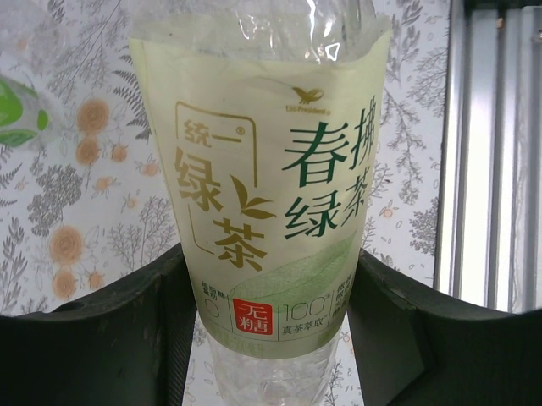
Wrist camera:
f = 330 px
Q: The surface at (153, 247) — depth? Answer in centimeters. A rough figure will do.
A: The z-distance from the camera to the surface at (153, 247) is 35 centimetres.
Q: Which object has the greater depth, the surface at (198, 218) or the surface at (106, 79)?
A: Seen from the camera, of the surface at (198, 218) and the surface at (106, 79) the further one is the surface at (106, 79).
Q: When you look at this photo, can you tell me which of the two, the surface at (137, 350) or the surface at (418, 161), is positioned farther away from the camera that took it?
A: Of the two, the surface at (137, 350) and the surface at (418, 161), the farther is the surface at (418, 161).
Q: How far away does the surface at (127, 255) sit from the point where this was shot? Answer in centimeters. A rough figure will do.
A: The camera's distance to the surface at (127, 255) comes out to 35 centimetres.
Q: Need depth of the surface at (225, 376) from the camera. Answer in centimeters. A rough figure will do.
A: The surface at (225, 376) appears at a camera distance of 14 centimetres.
